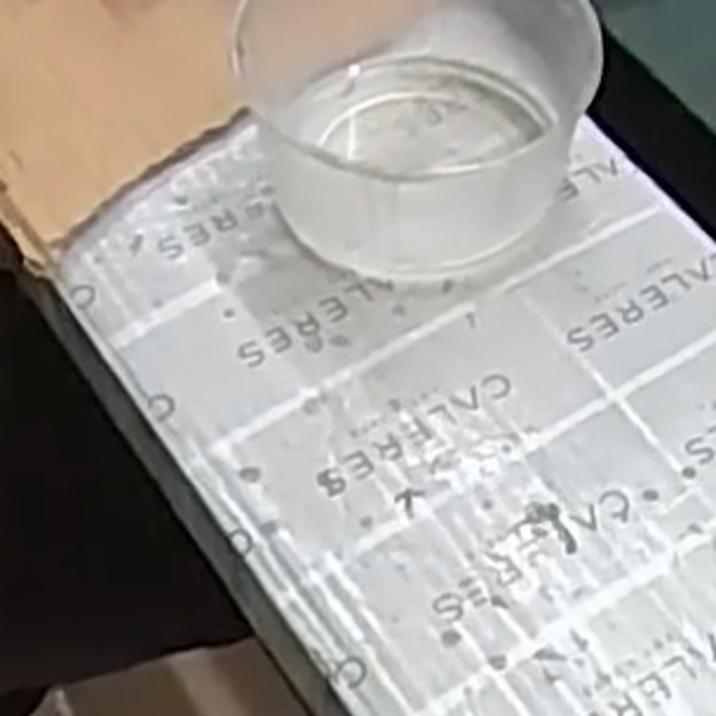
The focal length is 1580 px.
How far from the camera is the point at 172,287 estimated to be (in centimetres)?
54.4

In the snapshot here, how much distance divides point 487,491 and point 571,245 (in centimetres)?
10.4

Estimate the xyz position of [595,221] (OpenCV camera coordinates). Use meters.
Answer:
(0.083, -0.048, 0.552)

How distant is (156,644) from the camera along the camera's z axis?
2.497 ft

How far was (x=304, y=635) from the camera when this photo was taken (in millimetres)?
469

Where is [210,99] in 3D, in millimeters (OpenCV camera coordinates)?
(-52, -92, 576)

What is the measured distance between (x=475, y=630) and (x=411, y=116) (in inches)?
8.21

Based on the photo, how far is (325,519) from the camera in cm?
48.5

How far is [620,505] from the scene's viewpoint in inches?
18.96

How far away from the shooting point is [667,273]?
53.6 cm

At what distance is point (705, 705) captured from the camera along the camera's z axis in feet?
1.451

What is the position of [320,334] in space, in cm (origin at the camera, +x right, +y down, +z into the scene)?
(-1.2, -0.8, 52.7)

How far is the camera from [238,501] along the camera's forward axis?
1.612ft

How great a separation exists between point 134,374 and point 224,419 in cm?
3.7

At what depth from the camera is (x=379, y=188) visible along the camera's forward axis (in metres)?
0.494

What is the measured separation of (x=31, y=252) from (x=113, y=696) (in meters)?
0.769

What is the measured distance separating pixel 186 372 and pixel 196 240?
0.175 ft

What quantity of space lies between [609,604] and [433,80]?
22.0cm
